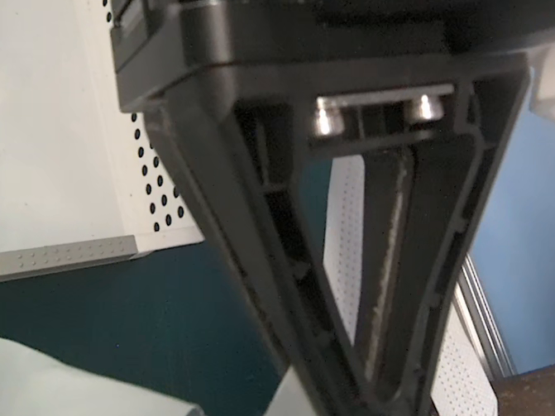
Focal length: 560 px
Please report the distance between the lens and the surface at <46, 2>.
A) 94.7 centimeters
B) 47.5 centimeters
B
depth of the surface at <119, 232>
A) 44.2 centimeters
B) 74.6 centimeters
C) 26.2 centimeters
A
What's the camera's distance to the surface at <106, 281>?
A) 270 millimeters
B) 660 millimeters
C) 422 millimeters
C
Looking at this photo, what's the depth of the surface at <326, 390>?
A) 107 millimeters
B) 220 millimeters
A
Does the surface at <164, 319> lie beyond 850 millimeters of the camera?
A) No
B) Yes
A
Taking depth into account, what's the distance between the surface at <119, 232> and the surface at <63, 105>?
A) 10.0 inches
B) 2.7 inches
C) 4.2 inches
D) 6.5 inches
C
